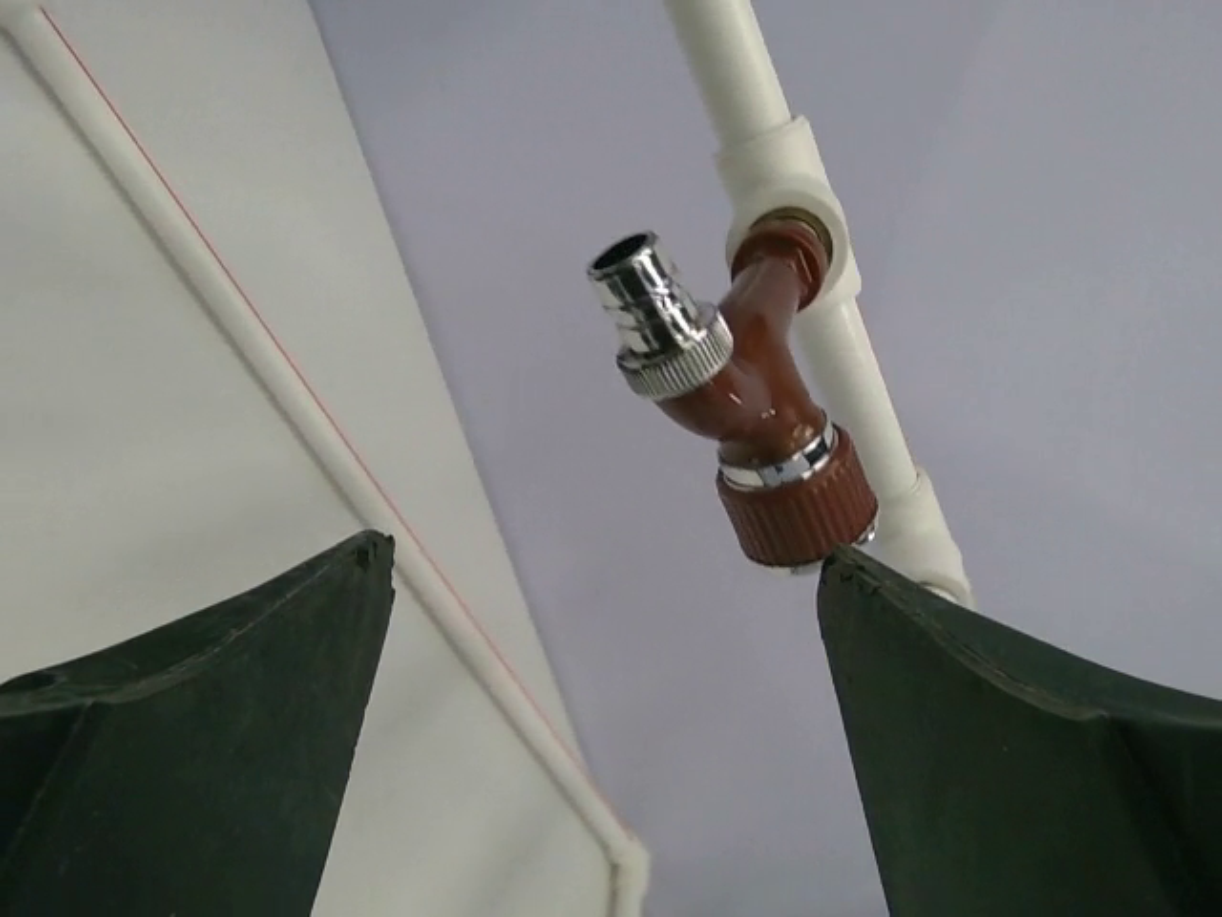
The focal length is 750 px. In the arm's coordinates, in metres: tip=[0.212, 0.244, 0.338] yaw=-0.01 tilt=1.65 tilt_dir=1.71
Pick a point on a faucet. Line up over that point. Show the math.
Faucet: at (757, 373)
Where the gripper would land: left of the image
Gap right in the image ~ 0.001 m
Gap up in the image ~ 0.036 m
Image right, in the arm's axes = (cos(yaw), sin(yaw)) = (cos(-0.01), sin(-0.01)) = (1.000, -0.010)
Image up, in the arm's axes = (-sin(yaw), cos(yaw)) = (0.010, 1.000)
Move = gap right * image right + gap up * image up = 0.001 * (1.000, -0.010) + 0.036 * (0.010, 1.000) = (0.001, 0.036) m
Goal = tip + move = (0.212, 0.244) + (0.001, 0.036) = (0.213, 0.280) m
Length of the move = sqrt(0.001**2 + 0.036**2) = 0.036 m
Lined up already (within 0.02 m)? 0.036 >= 0.02, so no
